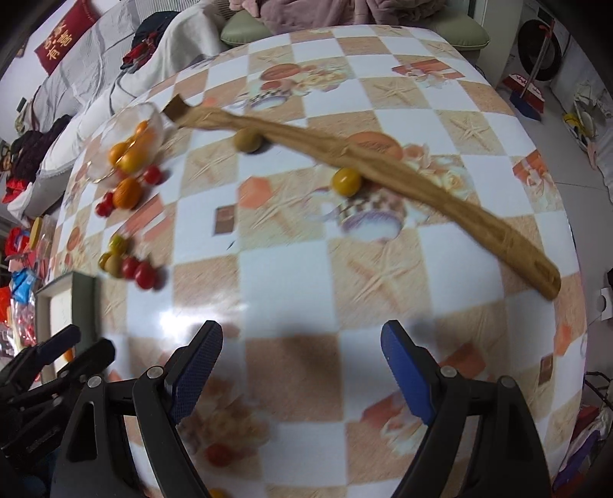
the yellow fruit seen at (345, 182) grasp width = 2 centimetres
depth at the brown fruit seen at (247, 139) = 18 centimetres
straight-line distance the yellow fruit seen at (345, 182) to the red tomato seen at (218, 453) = 23 centimetres
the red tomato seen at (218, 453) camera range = 14 centimetres
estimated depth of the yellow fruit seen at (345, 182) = 15 centimetres
